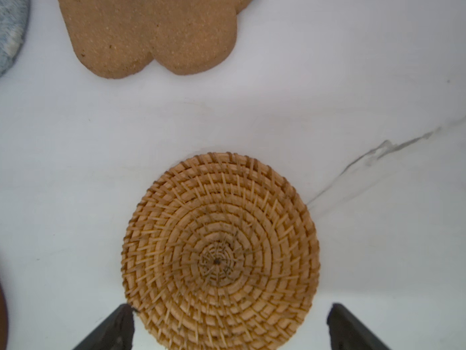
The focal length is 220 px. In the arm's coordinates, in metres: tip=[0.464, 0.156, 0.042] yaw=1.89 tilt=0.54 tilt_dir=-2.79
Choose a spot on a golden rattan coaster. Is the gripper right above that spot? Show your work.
Golden rattan coaster: pixel (220, 255)
Where the gripper would land: (232, 299)
Error right in the image ≈ -0.006 m
Error up in the image ≈ 0.022 m
Image right, in the arm's axes = (cos(yaw), sin(yaw)) = (cos(1.89), sin(1.89)) = (-0.314, 0.949)
Image up, in the arm's axes = (-sin(yaw), cos(yaw)) = (-0.949, -0.314)
Move = error right × image right + error up × image up = -0.006 × (-0.314, 0.949) + 0.022 × (-0.949, -0.314) = (-0.019, -0.013) m
Target = tip + move = (0.464, 0.156) + (-0.019, -0.013) = (0.445, 0.143) m
Distance to move = √((-0.019)² + (-0.013)²) = 0.023 m
Lined up (within 0.02 m)? 0.023 ≥ 0.02, so no
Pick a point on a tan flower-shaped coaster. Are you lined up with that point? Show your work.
Tan flower-shaped coaster: pixel (122, 34)
Where the gripper would land: (232, 299)
Error right in the image ≈ -0.061 m
Error up in the image ≈ 0.134 m
Image right, in the arm's axes = (cos(yaw), sin(yaw)) = (cos(1.89), sin(1.89)) = (-0.314, 0.949)
Image up, in the arm's axes = (-sin(yaw), cos(yaw)) = (-0.949, -0.314)
Move = error right × image right + error up × image up = -0.061 × (-0.314, 0.949) + 0.134 × (-0.949, -0.314) = (-0.108, -0.100) m
Target = tip + move = (0.464, 0.156) + (-0.108, -0.100) = (0.356, 0.056) m
Distance to move = √((-0.108)² + (-0.100)²) = 0.147 m
Lined up (within 0.02 m)? 0.147 ≥ 0.02, so no
